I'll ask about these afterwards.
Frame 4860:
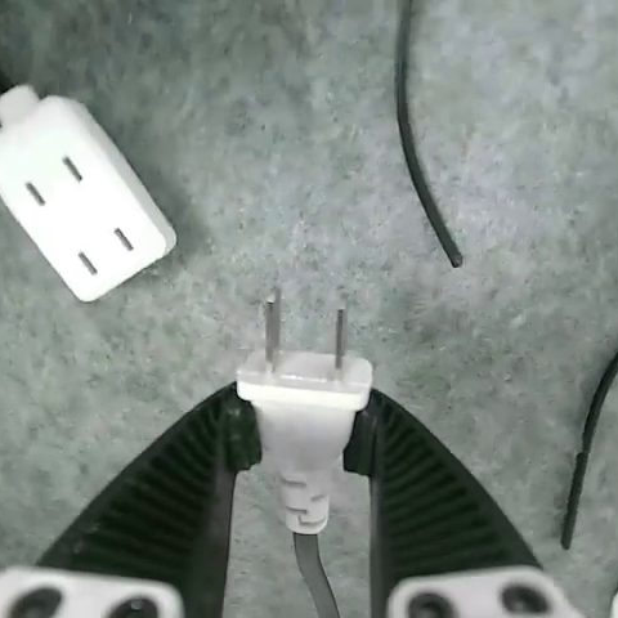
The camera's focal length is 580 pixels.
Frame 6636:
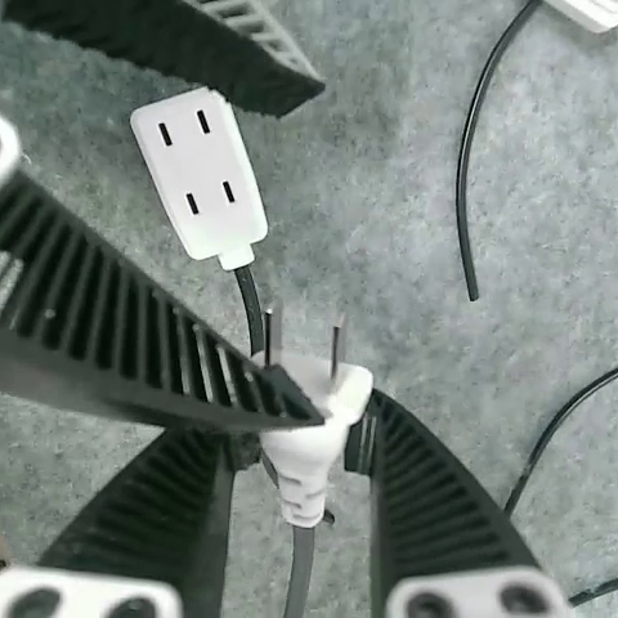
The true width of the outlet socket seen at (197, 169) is three centimetres.
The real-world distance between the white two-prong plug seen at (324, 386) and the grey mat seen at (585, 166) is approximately sixteen centimetres.
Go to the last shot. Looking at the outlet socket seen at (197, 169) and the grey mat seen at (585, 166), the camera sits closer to the outlet socket.
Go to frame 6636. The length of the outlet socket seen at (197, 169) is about six centimetres.
